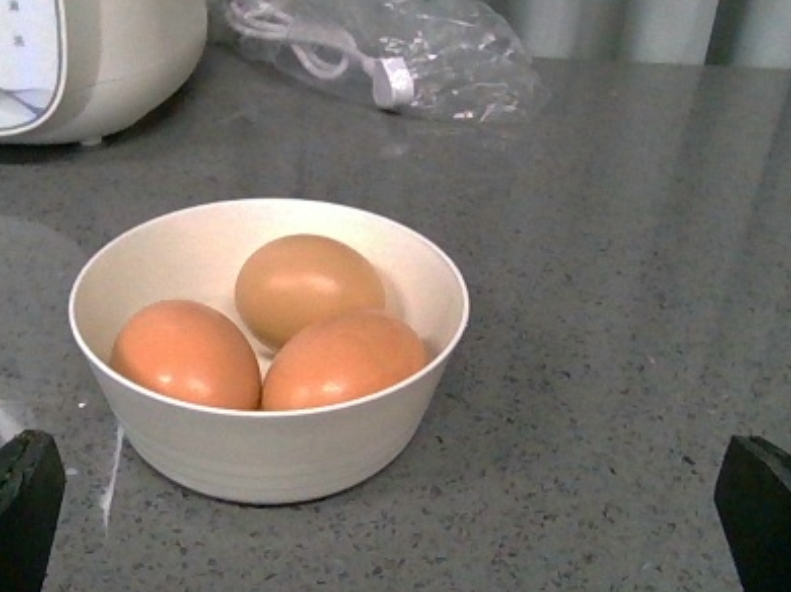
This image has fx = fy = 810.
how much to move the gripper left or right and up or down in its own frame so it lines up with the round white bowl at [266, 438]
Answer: The gripper should go 1.9 cm to the left and 6.6 cm down.
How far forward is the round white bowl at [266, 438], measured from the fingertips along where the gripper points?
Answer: Approximately 7.8 cm.
